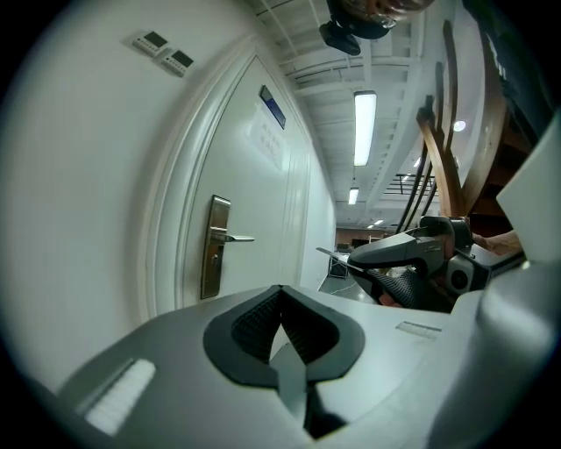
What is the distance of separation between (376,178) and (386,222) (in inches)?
90.29

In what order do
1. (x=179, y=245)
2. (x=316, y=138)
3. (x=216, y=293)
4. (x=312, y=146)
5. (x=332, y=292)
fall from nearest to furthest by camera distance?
(x=179, y=245) → (x=216, y=293) → (x=312, y=146) → (x=316, y=138) → (x=332, y=292)

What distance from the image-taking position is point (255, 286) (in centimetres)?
58.3

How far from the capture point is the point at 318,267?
6.725 ft

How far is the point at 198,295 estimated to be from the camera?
33.0 cm

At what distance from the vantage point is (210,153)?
348 millimetres

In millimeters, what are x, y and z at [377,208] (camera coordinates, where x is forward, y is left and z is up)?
(3476, -2907, 415)

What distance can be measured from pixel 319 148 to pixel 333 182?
4.824 ft

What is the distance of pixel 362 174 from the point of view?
2449 millimetres

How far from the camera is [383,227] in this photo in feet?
12.962

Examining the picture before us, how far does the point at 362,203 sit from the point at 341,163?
1.988 m

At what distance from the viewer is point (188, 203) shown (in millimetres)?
304

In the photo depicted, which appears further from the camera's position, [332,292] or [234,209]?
[332,292]

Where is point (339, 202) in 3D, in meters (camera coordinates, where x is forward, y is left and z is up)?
(3.806, -1.783, 0.605)

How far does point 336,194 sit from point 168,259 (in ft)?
13.033

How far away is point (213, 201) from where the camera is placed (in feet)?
1.218

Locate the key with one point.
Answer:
(333, 253)
